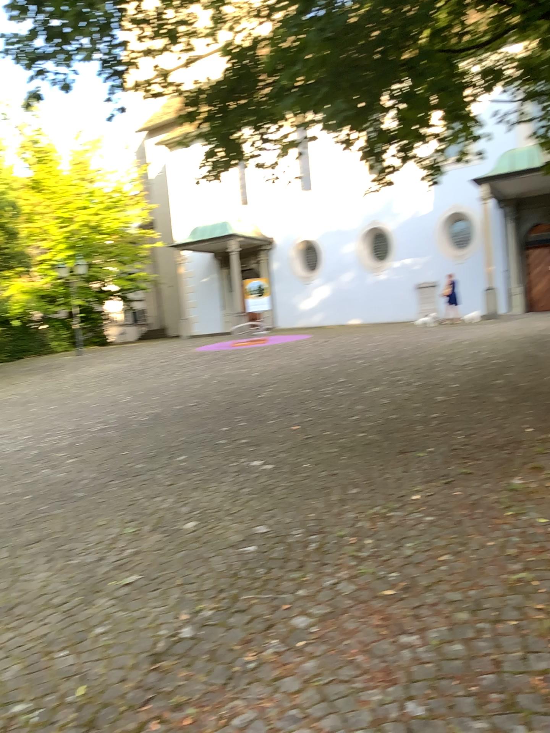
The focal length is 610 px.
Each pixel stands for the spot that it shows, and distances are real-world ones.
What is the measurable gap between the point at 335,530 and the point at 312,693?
1442 mm

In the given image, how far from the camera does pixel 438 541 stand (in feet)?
10.3

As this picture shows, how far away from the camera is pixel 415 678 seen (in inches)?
81.6

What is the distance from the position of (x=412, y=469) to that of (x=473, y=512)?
106cm

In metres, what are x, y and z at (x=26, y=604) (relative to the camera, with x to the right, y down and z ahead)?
(-1.26, 1.25, 3.09)

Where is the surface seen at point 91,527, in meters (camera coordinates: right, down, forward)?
(-1.23, 1.14, 4.12)

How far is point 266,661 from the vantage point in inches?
90.1

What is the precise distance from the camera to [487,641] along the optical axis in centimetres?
221

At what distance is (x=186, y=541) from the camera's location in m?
3.62

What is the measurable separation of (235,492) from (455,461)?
1679 millimetres

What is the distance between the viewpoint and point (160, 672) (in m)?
2.30

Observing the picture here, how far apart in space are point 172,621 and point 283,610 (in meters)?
0.50

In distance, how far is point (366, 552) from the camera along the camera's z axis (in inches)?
123

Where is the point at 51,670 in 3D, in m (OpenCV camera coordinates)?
(-0.89, 1.25, 2.44)

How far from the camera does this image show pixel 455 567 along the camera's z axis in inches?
111

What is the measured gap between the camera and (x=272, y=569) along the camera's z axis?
3070 mm
